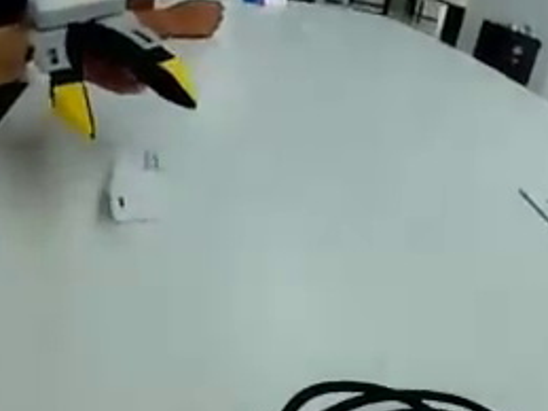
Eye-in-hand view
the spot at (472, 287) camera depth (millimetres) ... 297
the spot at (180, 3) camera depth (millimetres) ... 838
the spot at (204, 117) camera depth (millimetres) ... 492
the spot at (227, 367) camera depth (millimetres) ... 210
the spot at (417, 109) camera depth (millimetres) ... 657
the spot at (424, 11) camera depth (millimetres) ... 5753
